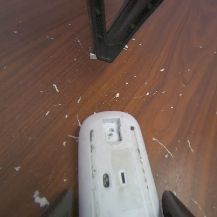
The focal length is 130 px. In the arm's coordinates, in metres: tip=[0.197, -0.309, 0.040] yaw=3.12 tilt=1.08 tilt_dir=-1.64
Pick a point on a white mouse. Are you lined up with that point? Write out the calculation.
White mouse: pixel (115, 165)
Spot straight below the gripper: (116, 191)
Offset right in the image ≈ -0.002 m
Offset up in the image ≈ 0.015 m
Image right, in the arm's axes = (cos(yaw), sin(yaw)) = (cos(3.12), sin(3.12)) = (-1.000, 0.022)
Image up, in the arm's axes = (-sin(yaw), cos(yaw)) = (-0.022, -1.000)
Move = offset right × image right + offset up × image up = -0.002 × (-1.000, 0.022) + 0.015 × (-0.022, -1.000) = (0.002, -0.015) m
Goal = tip + move = (0.197, -0.309) + (0.002, -0.015) = (0.199, -0.324) m
Distance to move = √(0.002² + (-0.015)²) = 0.015 m
Lined up (within 0.02 m)? 0.015 < 0.02, so yes
